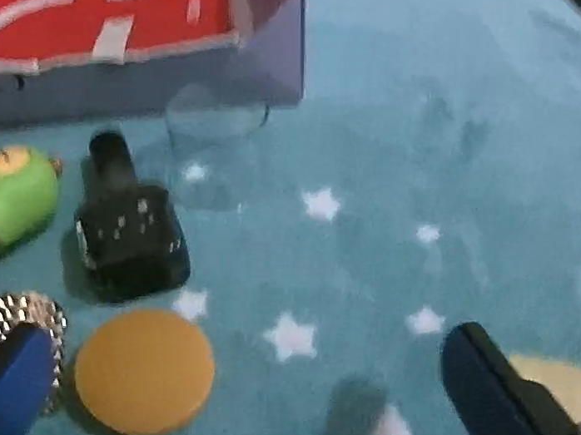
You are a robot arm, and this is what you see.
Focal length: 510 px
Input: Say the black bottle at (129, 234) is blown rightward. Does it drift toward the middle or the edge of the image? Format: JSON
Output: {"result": "the middle"}
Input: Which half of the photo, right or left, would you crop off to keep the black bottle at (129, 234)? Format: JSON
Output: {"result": "right"}
